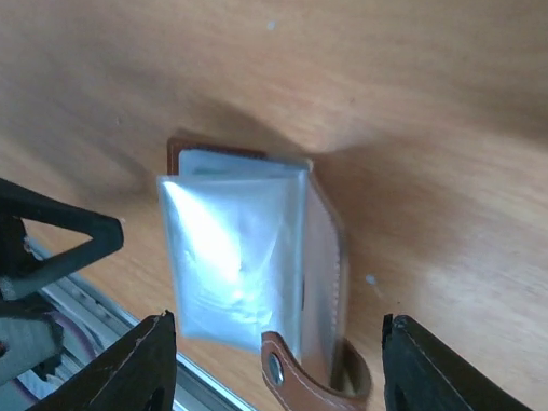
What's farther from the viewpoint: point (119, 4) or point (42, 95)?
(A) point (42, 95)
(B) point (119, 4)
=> (A)
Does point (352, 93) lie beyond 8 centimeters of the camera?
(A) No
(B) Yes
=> (B)
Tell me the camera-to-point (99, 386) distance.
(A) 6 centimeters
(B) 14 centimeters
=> (A)
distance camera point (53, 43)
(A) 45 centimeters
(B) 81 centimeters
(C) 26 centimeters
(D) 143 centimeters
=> (C)
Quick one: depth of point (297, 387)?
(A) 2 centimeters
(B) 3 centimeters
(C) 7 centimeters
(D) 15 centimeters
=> (D)
